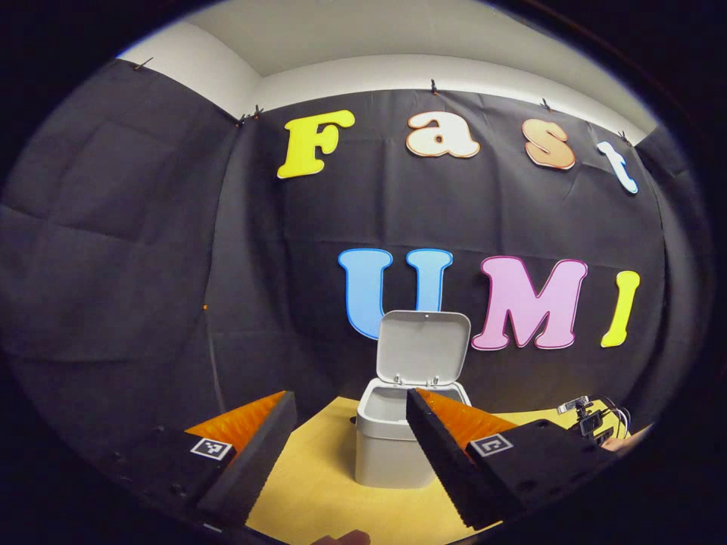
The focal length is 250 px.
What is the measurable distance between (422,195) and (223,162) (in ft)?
2.475

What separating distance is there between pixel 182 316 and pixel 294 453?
2.017 feet

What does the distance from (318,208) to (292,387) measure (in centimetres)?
77.7

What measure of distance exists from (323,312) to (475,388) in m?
0.595

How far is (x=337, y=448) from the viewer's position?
22.37 inches

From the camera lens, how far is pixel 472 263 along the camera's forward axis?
646 mm

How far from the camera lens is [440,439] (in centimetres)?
7.5

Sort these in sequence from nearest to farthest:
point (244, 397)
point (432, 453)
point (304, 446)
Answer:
point (432, 453), point (304, 446), point (244, 397)

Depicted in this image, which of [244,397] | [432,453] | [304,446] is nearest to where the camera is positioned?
[432,453]

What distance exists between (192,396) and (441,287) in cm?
91.6

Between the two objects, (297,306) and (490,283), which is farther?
(297,306)

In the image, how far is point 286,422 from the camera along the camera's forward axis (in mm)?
108

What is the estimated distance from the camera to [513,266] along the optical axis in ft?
1.990

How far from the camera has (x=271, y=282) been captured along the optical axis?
2.678 ft

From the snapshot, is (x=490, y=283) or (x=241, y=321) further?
(x=241, y=321)

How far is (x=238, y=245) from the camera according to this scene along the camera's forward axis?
2.495 feet

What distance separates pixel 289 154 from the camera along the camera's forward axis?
2.563 feet

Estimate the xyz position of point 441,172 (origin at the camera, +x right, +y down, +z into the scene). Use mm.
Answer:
(244, -354, 669)

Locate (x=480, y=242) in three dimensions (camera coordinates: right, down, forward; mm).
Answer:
(338, -99, 638)

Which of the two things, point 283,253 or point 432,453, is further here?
point 283,253

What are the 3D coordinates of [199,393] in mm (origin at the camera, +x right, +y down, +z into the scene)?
(-562, 472, 595)

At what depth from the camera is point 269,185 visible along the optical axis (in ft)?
2.631

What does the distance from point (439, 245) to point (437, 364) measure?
0.373m
